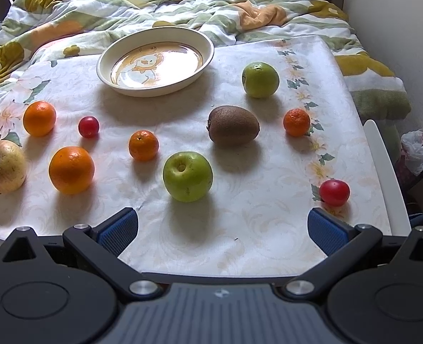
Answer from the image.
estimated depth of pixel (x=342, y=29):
82.0 centimeters.
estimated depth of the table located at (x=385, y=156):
27.4 centimeters.
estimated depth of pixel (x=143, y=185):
30.6 centimeters.
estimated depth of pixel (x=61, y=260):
8.2 centimeters.
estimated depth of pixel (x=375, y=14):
85.2 centimeters.
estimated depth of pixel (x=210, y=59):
38.7 centimeters.
